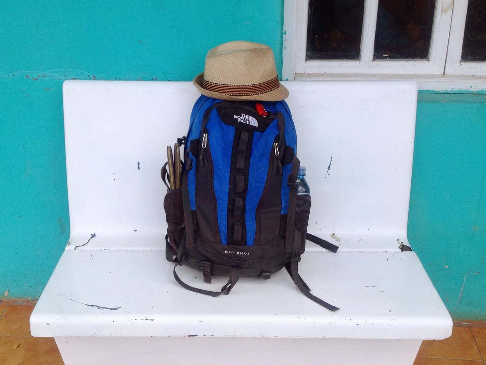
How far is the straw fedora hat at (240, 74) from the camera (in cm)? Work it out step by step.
Opposite edges: (193, 83), (285, 86)
Real size ≈ 28.7 cm
Size in the image = √((285 − 193)² + (86 − 83)²) = 92 px
Focal length ≈ 550 px
Depth = focal length × real size ÷ size in the image = 550 × 28.7 ÷ 92 = 171.6 cm
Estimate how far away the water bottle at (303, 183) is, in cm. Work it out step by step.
Opposite edges: (302, 166), (303, 196)
Real size ≈ 10.1 cm
Size in the image = √((303 − 302)² + (196 − 166)²) = 30 px
Depth = focal length × real size ÷ size in the image = 550 × 10.1 ÷ 30 = 185.2 cm
